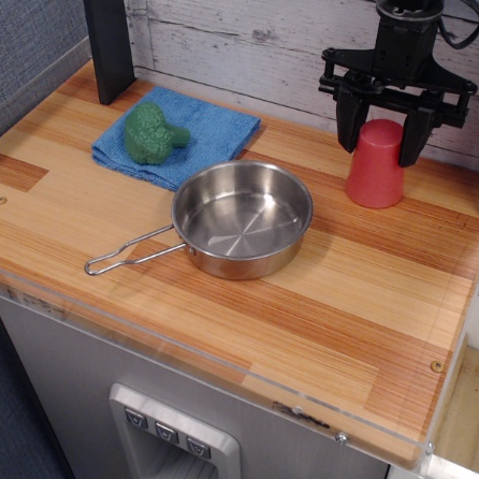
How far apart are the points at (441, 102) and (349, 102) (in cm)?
6.0
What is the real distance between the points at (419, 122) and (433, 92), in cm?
2.1
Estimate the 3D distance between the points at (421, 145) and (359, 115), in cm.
4.9
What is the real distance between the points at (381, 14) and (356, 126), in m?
0.089
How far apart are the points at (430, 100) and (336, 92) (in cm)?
6.5
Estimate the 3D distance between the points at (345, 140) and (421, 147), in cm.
5.4
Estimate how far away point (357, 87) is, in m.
0.443
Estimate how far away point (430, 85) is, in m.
0.412
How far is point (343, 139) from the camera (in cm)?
46.5
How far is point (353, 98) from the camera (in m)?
0.439
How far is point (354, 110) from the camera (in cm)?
44.4
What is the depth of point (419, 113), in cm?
42.2
